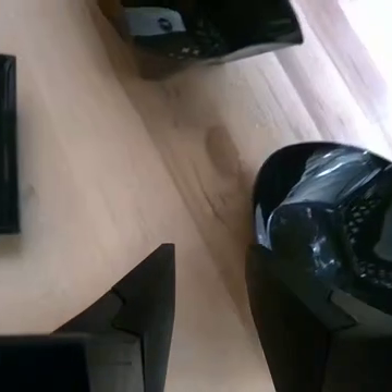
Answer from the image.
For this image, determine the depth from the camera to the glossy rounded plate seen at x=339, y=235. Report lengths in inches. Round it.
6 inches

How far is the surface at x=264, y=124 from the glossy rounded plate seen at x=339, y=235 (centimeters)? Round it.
6 centimeters

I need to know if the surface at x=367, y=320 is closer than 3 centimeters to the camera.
no

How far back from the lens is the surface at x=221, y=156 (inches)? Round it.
6 inches

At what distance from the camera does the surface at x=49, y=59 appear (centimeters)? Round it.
14 centimeters

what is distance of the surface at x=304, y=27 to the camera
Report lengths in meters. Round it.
0.23 meters

